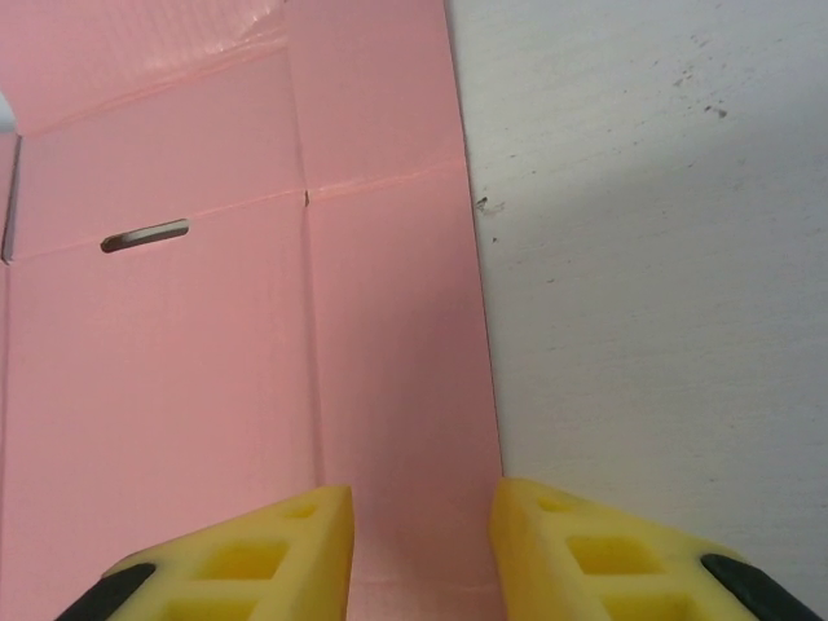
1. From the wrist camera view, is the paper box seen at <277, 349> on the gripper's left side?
yep
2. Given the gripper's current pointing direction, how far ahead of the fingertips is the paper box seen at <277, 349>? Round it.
Around 2 centimetres forward.
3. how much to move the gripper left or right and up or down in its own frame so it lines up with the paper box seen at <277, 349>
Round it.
You'd move 3 centimetres left and 2 centimetres up.
